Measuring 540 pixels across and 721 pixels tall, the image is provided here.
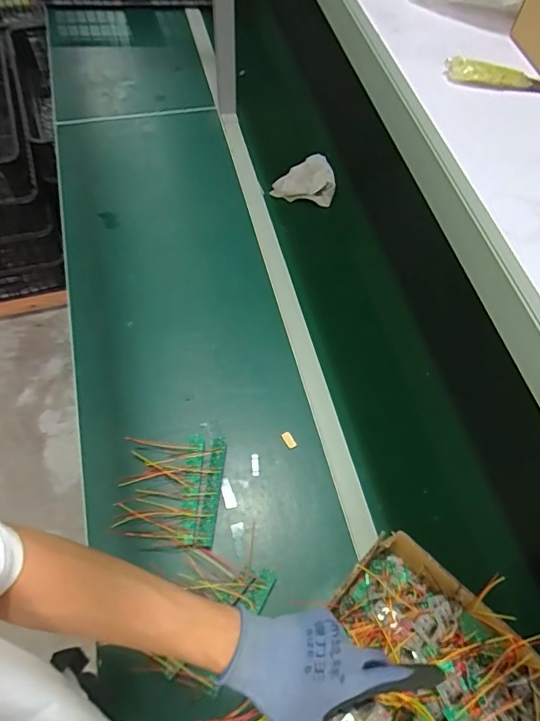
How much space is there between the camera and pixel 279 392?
87.3cm

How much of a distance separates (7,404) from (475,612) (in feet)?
5.293

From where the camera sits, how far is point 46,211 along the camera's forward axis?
1474 millimetres

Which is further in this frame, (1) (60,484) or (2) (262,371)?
(1) (60,484)

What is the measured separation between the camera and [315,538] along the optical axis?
75.8 cm

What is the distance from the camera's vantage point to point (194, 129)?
1253 mm

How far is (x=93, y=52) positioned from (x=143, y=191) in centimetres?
63.7

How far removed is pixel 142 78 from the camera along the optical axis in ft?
4.659

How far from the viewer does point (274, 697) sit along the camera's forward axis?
1.245ft

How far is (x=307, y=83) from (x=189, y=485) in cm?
106.5

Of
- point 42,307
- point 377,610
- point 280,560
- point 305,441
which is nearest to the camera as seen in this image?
point 377,610

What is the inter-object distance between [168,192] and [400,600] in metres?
0.962

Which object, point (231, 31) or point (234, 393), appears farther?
point (231, 31)

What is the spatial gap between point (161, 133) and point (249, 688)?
1.223 metres

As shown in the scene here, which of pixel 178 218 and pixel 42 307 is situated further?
pixel 42 307

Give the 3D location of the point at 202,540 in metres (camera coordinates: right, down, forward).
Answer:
(-0.104, 0.280, 0.728)

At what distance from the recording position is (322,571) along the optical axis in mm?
732

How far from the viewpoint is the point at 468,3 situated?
0.491m

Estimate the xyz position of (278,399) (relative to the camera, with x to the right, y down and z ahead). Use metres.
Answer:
(0.017, 0.071, 0.865)

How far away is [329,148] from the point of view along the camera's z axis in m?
1.210

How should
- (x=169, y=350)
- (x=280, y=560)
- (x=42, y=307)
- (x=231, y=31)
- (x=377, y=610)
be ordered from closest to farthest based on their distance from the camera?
(x=377, y=610)
(x=280, y=560)
(x=169, y=350)
(x=231, y=31)
(x=42, y=307)

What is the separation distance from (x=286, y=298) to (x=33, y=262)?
103.8 centimetres

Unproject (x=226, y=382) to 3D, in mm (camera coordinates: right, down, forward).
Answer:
(-80, 42, 881)
